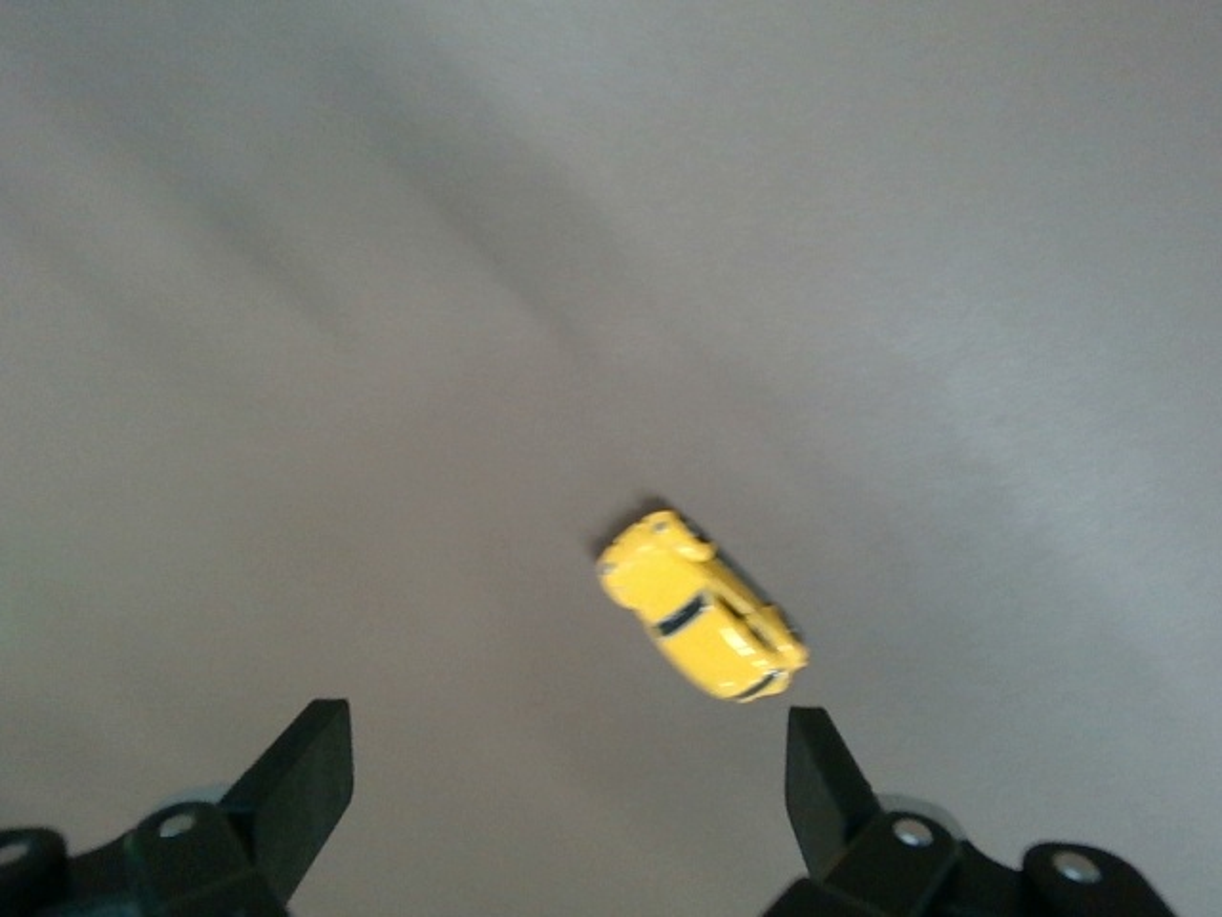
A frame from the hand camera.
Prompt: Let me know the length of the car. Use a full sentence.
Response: The real-world length of the car comes to approximately 4in.

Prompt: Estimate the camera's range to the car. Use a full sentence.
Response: The car lies at roughly 12in from the camera.

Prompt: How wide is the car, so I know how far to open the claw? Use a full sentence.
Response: The estimated width of the car is 2in.

